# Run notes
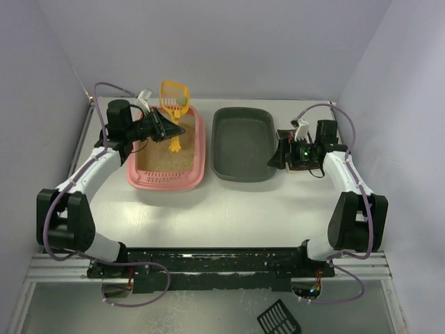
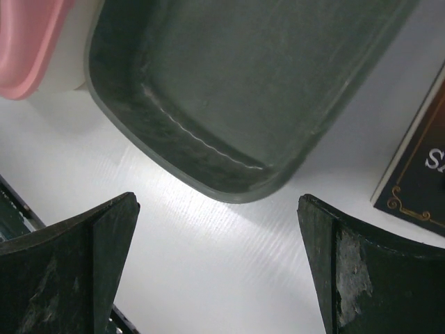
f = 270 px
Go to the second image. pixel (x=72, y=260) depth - 8.3 cm
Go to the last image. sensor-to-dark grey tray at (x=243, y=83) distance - 27.3 cm
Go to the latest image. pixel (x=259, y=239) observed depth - 27.5 cm
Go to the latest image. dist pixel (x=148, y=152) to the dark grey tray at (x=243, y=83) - 11.4 cm
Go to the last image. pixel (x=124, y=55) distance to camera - 30.8 cm
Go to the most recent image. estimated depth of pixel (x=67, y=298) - 8.1 cm
